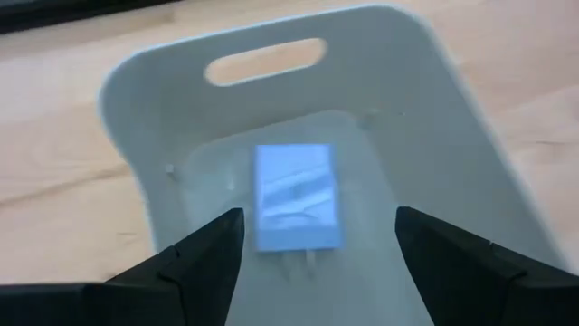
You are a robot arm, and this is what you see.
Tell me the width of the pale blue block in the real world. Tell me briefly.

0.042 m

the depth at the pale blue block? Tell me briefly.

0.151 m from the camera.

